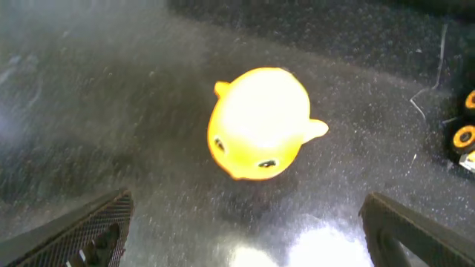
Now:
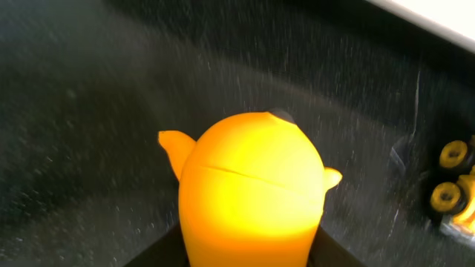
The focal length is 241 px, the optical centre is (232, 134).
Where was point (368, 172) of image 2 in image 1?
[385, 121]
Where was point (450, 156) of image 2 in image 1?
[472, 102]
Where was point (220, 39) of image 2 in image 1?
[253, 23]
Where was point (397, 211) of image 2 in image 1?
[415, 154]
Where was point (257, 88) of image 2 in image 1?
[283, 58]
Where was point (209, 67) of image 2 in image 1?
[244, 45]
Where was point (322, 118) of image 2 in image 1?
[340, 77]
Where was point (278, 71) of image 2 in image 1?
[301, 42]
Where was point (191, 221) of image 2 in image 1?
moved
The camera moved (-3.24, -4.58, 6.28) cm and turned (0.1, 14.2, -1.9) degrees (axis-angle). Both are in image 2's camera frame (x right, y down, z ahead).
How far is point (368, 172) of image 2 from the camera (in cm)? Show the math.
Same point in image 1: (385, 121)
Lens distortion: small
With the camera's turn undone = (385, 121) rotated by (-0.1, -14.2, 1.9) degrees = (312, 126)
Parallax in x = 312 - 368 = -56 px
Pixels from centre = 312 - 232 = 80 px
Depth = (focal length * move right - pixels from centre * move ahead) / parallax = (241 * (-3.24) - 80 * 6.28) / (-56) = (-780.84 - 502.4) / (-56) = -1283.24 / (-56) = 22.9 cm
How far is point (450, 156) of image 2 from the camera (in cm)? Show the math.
Same point in image 1: (472, 102)
Lens distortion: small
With the camera's turn undone = (472, 102) rotated by (-0.1, -14.2, 1.9) degrees = (376, 114)
Parallax in x = 376 - 450 = -74 px
Pixels from centre = 376 - 232 = 144 px
Depth = (focal length * move right - pixels from centre * move ahead) / parallax = (241 * (-3.24) - 144 * 6.28) / (-74) = (-780.84 - 904.32) / (-74) = -1685.16 / (-74) = 22.8 cm
